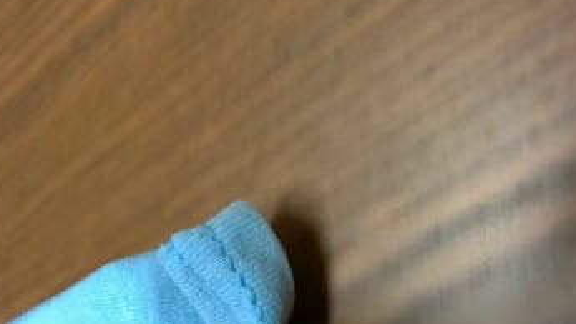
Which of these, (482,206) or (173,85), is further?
(173,85)

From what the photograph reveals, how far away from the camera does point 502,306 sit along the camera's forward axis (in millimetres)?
86

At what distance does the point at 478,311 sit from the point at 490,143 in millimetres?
27

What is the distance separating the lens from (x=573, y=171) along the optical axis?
0.08 m

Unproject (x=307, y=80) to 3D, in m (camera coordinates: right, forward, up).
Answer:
(0.004, 0.106, 0.016)

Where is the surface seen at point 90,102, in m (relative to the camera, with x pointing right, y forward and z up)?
(-0.051, 0.136, 0.015)

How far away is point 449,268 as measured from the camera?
90 millimetres

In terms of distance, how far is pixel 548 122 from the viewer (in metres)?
0.09

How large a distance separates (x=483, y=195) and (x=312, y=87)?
0.04 m

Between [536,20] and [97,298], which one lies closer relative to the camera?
[536,20]

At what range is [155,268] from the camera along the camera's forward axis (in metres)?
0.11

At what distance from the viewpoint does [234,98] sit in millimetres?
114

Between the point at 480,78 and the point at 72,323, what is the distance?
104mm

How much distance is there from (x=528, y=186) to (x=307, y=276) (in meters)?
0.04

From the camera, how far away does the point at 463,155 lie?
0.09 m

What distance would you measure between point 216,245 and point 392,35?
0.163 feet

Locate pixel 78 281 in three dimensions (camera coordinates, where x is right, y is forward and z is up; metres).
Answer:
(-0.052, 0.131, -0.030)

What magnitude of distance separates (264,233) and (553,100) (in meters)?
0.05

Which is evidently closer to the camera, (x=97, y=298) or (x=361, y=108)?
(x=361, y=108)

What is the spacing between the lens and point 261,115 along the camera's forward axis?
0.363ft

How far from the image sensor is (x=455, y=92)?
0.304 ft
